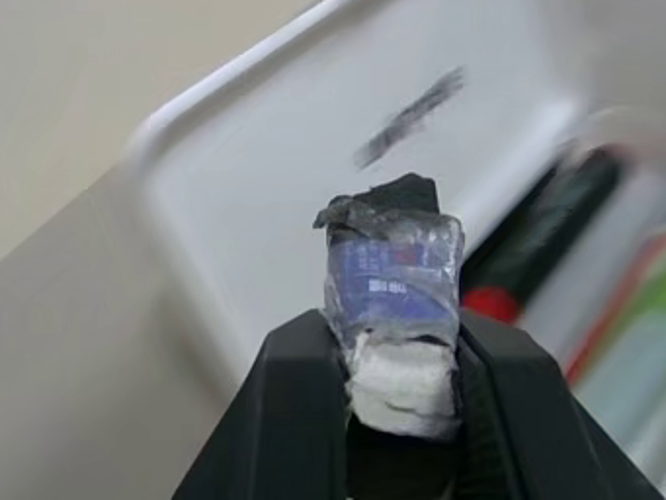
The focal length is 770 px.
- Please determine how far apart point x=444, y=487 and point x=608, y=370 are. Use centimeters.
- 15 cm.
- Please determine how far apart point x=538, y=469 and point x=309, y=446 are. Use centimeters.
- 2 cm.
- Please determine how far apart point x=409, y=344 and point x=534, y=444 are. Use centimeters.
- 2 cm.
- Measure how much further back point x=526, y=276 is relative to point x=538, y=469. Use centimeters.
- 17 cm.
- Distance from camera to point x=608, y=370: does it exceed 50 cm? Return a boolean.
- False
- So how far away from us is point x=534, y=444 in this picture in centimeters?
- 7 cm.
